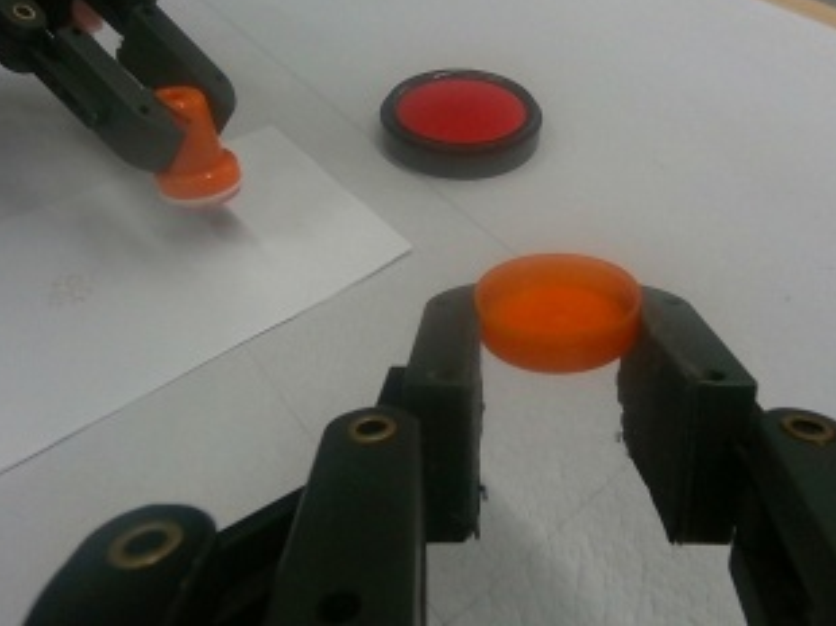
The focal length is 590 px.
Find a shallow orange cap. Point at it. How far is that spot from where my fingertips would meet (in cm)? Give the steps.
Where the fingertips would meet: at (547, 335), depth ≈ 11.2 cm
Shallow orange cap: at (198, 182), depth ≈ 18.2 cm
Forward = object depth − fingertip depth = 18.2 − 11.2 = 7.0 cm
Right of the fingertips ≈ -10.3 cm
Down from the fingertips ≈ -4.4 cm
Total distance = √(forward² + right² + down²) = √(7.0² + (-10.3)² + (-4.4)²) = 13.2 cm
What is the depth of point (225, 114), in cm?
18.9
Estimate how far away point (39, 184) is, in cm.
22.2
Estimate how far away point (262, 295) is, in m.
0.190
